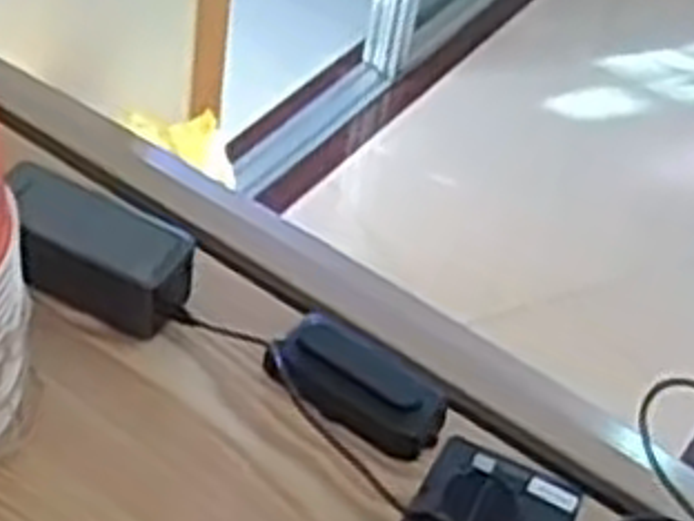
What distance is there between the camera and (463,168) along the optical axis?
88.58 inches

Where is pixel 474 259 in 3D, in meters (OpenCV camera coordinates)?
(0.206, -0.003, 2.314)

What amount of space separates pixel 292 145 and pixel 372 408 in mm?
1538

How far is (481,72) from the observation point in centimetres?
229.6

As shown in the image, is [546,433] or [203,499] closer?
[203,499]

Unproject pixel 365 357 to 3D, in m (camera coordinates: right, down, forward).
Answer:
(0.011, 0.056, 0.836)

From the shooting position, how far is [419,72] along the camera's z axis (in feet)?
8.053

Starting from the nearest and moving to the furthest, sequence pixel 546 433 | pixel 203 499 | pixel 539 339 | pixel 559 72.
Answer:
pixel 203 499, pixel 546 433, pixel 539 339, pixel 559 72

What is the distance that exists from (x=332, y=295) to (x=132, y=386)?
0.490 feet

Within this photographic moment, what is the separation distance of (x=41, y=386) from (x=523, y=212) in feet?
5.145

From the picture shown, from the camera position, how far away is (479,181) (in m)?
2.276

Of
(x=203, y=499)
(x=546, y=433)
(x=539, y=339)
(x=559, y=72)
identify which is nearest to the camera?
(x=203, y=499)

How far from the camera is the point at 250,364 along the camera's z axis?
84.2cm

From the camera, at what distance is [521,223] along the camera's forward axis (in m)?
2.310

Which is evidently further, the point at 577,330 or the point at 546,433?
the point at 577,330

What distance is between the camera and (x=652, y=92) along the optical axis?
245.1 centimetres

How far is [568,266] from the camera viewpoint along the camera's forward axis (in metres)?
2.340

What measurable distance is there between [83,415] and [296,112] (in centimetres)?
154.5

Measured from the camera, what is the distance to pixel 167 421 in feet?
2.653

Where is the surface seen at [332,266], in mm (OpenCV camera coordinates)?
(-10, 3, 932)

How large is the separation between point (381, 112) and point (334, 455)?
63.66 inches

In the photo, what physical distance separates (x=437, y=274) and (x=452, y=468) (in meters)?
1.580
